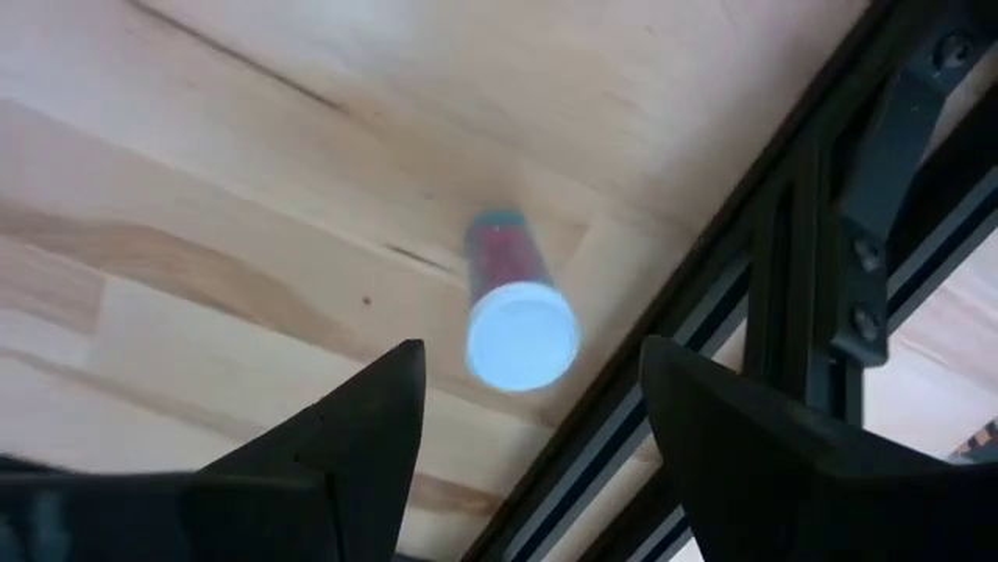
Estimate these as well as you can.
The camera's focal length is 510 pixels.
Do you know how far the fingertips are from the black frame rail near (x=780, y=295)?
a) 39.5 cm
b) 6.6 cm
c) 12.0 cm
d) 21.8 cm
b
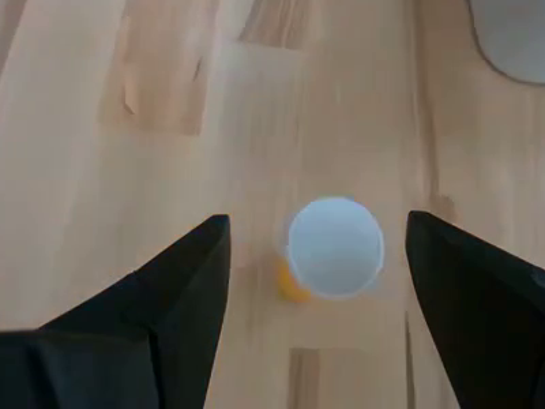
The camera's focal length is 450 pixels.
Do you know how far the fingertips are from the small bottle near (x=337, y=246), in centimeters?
1.0 cm
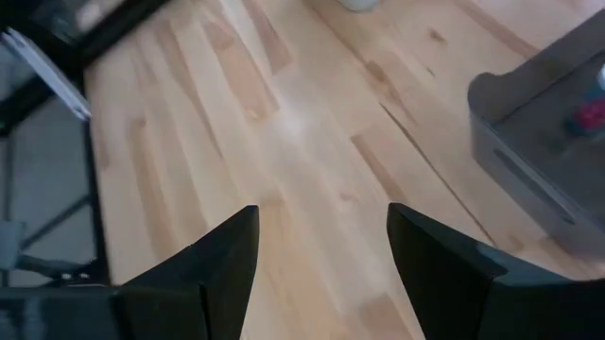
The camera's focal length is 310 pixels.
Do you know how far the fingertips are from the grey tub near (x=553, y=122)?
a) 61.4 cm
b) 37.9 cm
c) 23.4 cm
c
